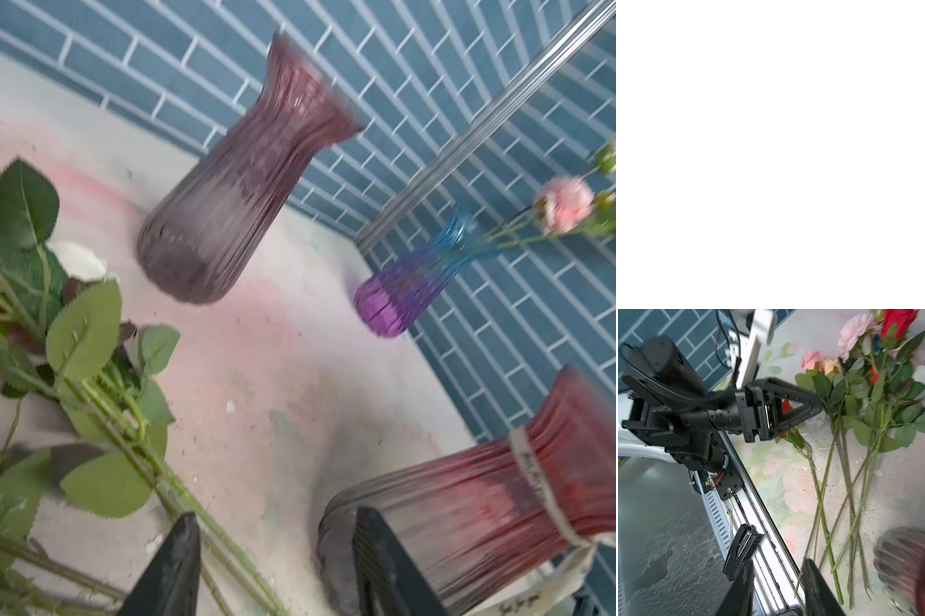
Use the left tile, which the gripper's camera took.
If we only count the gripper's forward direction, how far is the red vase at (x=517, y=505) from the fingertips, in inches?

roughly 3.6 inches

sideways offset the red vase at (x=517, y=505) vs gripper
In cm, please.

14.6 centimeters to the right

